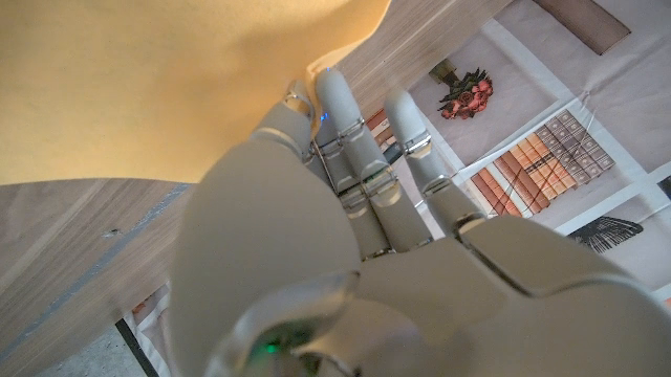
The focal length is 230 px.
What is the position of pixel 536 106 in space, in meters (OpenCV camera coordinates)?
(0.341, -0.134, 0.386)

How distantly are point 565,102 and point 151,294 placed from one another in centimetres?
89.4

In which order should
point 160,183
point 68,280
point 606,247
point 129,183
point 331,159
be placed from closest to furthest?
1. point 331,159
2. point 129,183
3. point 160,183
4. point 68,280
5. point 606,247

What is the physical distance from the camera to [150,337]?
619mm

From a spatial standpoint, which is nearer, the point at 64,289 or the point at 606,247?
the point at 64,289

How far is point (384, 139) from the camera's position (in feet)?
1.45

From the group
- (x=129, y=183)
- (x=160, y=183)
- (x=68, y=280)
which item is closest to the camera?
(x=129, y=183)

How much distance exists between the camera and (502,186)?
15.58 inches

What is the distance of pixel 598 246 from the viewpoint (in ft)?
1.19

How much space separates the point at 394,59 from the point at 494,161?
244mm

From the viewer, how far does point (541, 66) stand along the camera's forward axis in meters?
0.39

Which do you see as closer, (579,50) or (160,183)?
(160,183)

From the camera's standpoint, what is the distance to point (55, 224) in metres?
0.18

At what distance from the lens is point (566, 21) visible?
0.38 m

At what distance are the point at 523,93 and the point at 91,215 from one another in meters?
0.59

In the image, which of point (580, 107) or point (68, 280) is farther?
point (580, 107)

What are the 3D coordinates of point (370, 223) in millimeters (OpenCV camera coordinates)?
(19, 13, 111)

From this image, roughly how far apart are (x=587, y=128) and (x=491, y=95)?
0.14m

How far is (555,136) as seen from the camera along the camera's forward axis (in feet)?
1.24

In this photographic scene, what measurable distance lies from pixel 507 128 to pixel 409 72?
0.19 m

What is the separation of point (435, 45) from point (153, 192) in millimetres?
409

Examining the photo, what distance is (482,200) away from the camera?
1.321 ft

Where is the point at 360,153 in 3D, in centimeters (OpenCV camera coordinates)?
(1.4, -1.8, 11.3)
